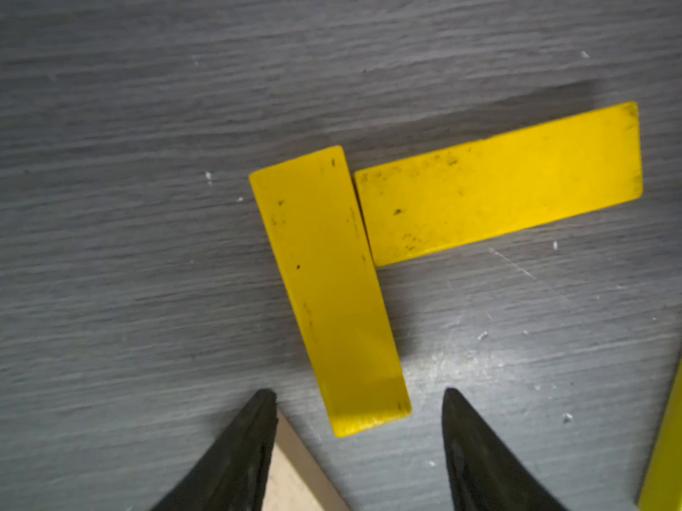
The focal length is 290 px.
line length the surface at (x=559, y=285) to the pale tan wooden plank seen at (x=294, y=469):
0.12 metres
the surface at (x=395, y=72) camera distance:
0.09 metres
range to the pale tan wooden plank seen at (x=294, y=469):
0.10 metres
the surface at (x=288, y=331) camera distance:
0.11 metres
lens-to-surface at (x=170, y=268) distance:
0.10 metres
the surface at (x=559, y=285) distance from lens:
0.10 metres
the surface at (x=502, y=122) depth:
0.09 metres
